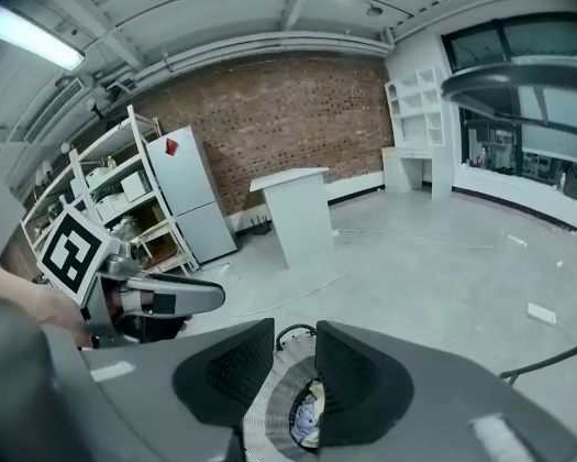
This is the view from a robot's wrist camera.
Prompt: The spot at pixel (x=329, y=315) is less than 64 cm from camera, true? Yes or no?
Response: no

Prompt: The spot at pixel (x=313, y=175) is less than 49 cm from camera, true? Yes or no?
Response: no

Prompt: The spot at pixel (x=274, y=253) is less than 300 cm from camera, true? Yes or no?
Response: yes

